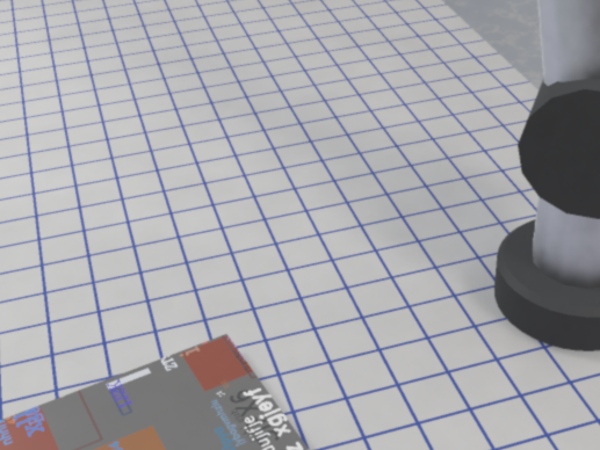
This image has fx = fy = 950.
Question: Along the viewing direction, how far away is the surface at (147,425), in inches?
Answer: Roughly 20.9 inches from the viewpoint.

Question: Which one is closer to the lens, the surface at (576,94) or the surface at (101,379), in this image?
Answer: The surface at (576,94) is closest.

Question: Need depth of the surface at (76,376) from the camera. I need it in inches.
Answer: About 22.9 inches from the camera.

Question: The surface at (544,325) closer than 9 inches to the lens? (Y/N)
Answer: N

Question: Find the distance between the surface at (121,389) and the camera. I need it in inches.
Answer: 21.8 inches from the camera.

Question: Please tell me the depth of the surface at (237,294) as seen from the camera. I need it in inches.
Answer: It's roughly 25.1 inches from the lens.

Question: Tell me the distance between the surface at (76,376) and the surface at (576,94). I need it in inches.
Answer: Roughly 13.1 inches.

